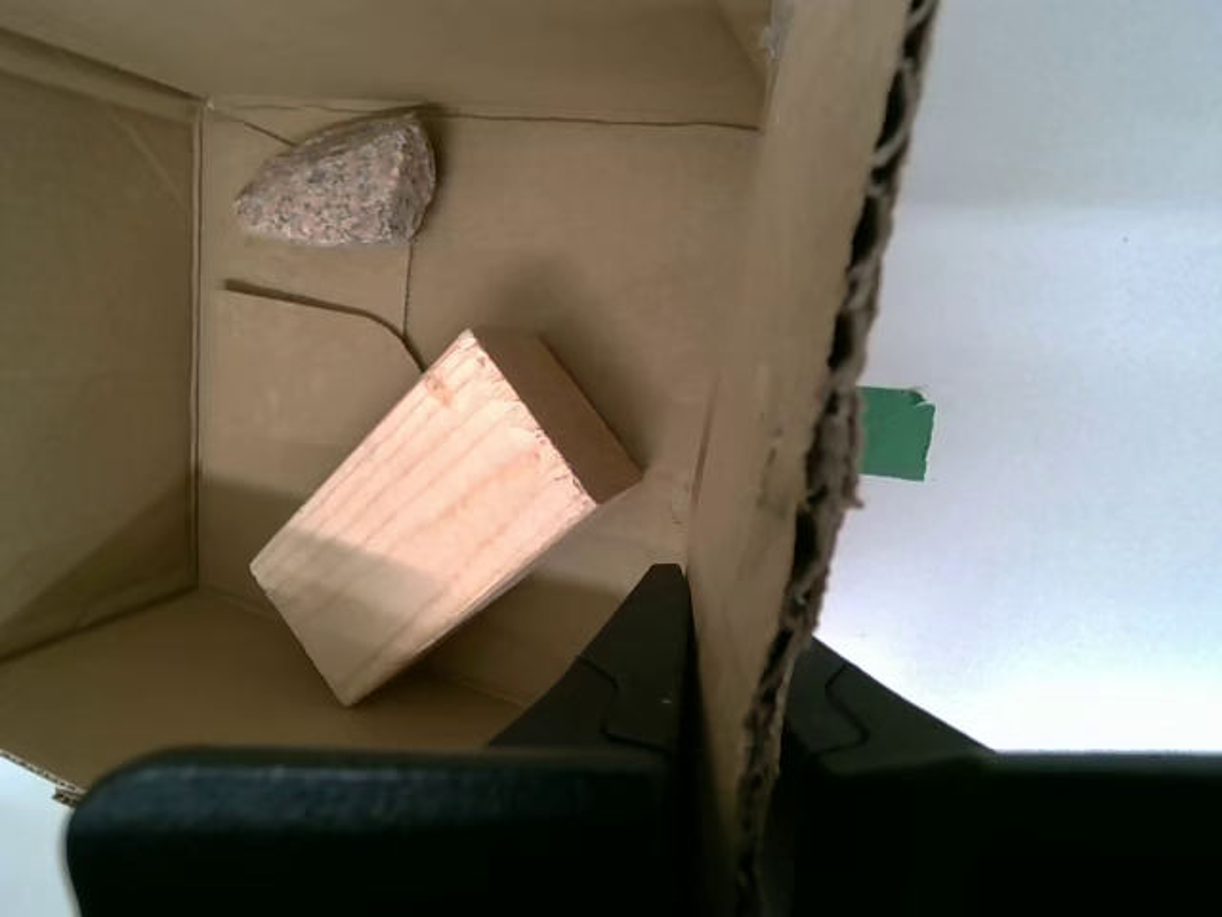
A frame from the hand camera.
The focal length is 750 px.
Question: Which direction should a lid resting on the green scrap at column 898, row 411 be shifted in the image to cover the wooden block at column 493, row 457 instead, right or left?
Answer: left

Question: Scanning the image from right to left, is the green scrap at column 898, row 411 passed before the wooden block at column 493, row 457?
Answer: yes

Question: If someone viewed this photo upside down, would the green scrap at column 898, row 411 look lower than the rock at column 354, row 186 to them?
Answer: no

